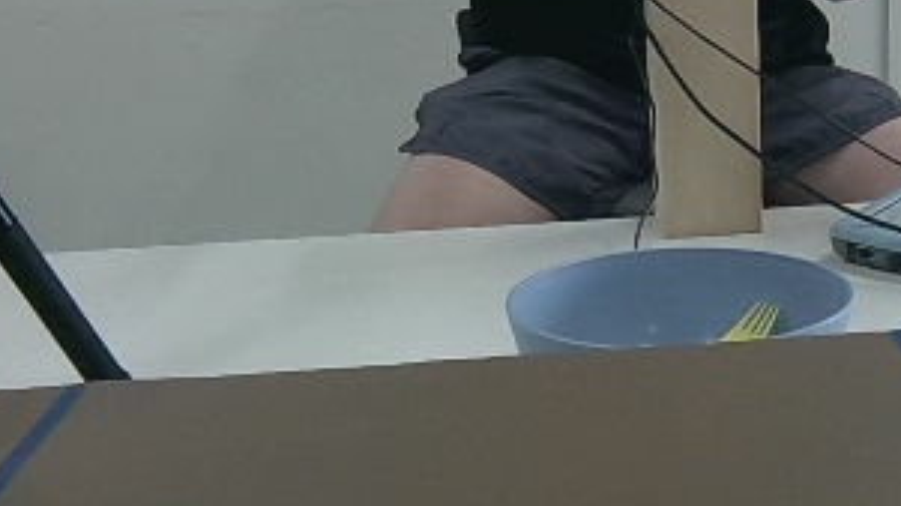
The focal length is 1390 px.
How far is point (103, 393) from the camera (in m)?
0.654
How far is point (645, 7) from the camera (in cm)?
122.5
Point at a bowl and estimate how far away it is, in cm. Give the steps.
Position in the image: (645, 294)
Edges: (506, 307), (850, 285)
Size in the image = √((850 - 506)² + (307 - 285)²) = 345 px
Real size ≈ 19.7 cm
Distance = focal length · real size / size in the image = 1390 · 19.7 / 345 = 79.4 cm
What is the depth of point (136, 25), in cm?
239.2
